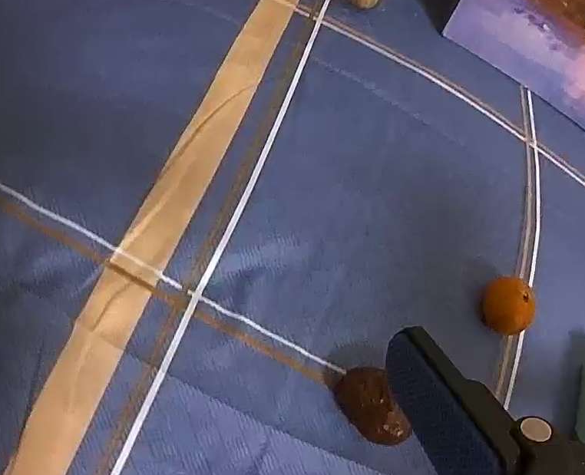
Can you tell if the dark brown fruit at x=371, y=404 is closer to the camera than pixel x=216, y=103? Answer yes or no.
yes
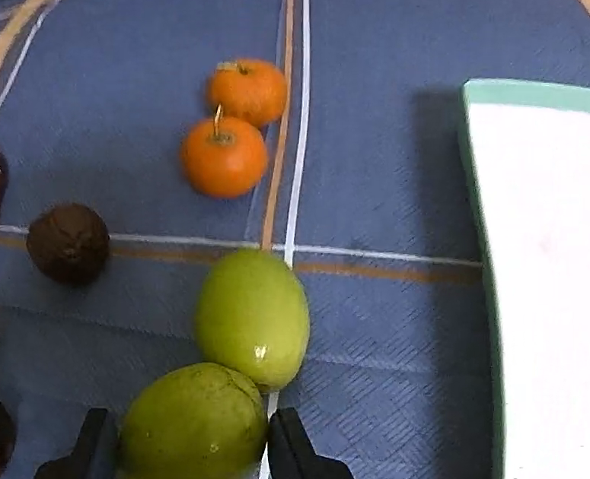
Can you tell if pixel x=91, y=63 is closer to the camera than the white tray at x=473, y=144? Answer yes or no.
no
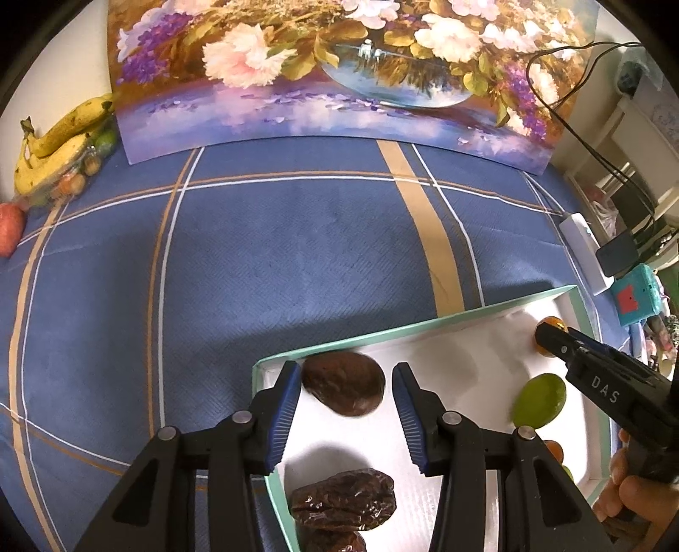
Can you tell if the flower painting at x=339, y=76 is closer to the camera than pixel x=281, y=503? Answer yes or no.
no
